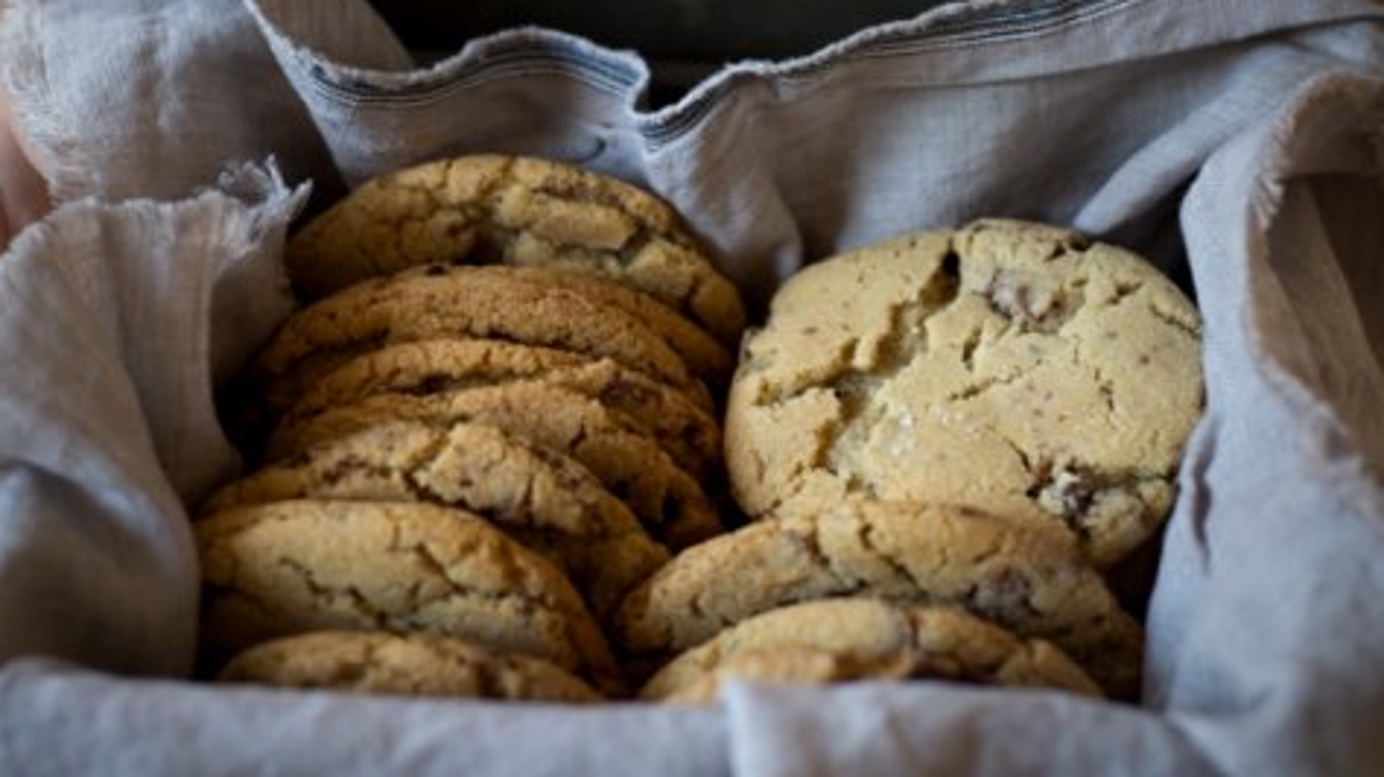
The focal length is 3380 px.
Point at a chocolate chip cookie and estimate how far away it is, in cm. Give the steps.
Location: (976, 384)
Endpoints: (737, 384), (1198, 384)
Size in pixels = 1198 - 737 = 461 px
Physical size ≈ 8.1 cm
Depth = focal length · physical size / size in pixels = 3380 · 8.1 / 461 = 59.4 cm
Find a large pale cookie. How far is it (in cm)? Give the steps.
Location: (889, 571)
Endpoints: (649, 576), (1110, 594)
Size in pixels = √((1110 - 649)² + (594 - 576)²) = 461 px
Physical size ≈ 7.4 cm
Depth = focal length · physical size / size in pixels = 3380 · 7.4 / 461 = 54.3 cm
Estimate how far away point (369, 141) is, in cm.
63.4
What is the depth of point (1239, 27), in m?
0.630
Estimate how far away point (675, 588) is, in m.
0.542
